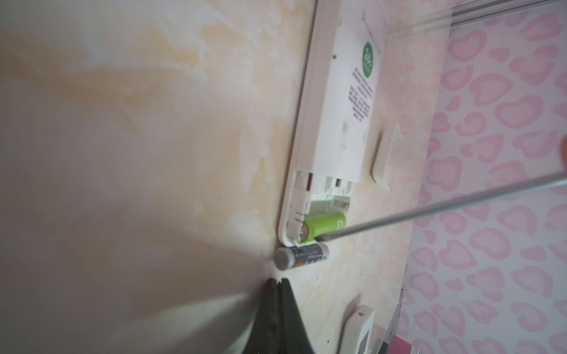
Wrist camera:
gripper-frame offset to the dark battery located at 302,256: Right by 1.4 cm, then up by 1.3 cm, then forward by 0.8 cm
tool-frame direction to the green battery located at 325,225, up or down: Up
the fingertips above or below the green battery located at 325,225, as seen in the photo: Below
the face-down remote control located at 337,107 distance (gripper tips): 8.5 cm
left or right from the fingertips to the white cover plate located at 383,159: Right
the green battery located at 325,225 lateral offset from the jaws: Right by 2.6 cm
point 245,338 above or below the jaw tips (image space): Below
